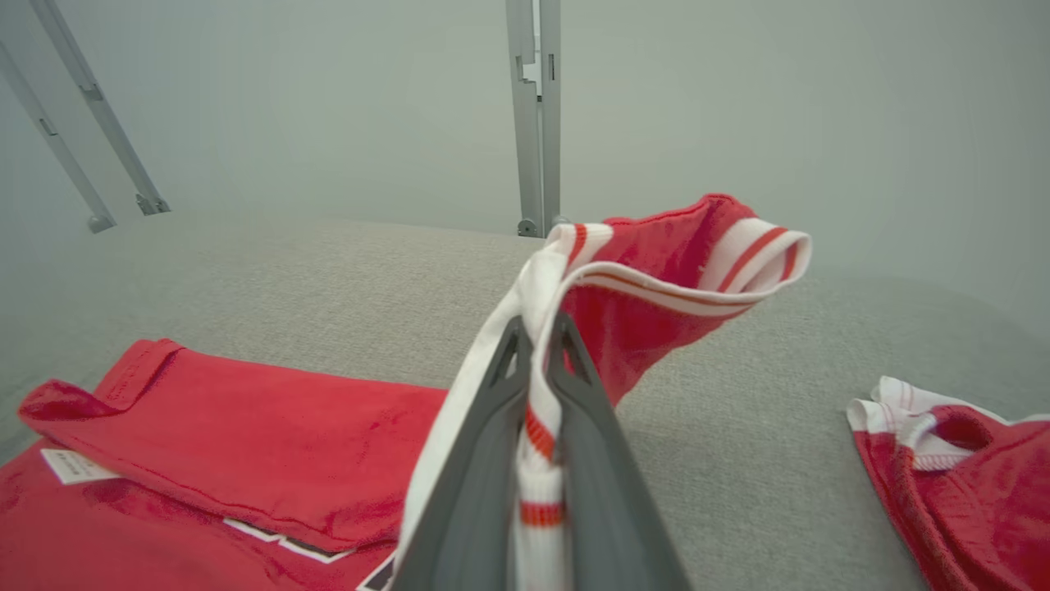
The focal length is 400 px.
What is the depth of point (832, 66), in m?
0.505
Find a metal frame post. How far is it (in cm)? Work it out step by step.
Position in the image: (533, 116)
Edge pixels: (514, 118), (560, 117)
Size in pixels = sqrt((560 - 514)^2 + (118 - 117)^2) = 46 px
Real size: about 7.5 cm
Distance from the camera = focal length * real size / size in pixels = 400 * 7.5 / 46 = 65.2 cm
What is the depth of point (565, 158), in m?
0.683
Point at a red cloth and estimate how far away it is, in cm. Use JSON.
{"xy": [247, 444], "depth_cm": 22.5}
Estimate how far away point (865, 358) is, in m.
0.264
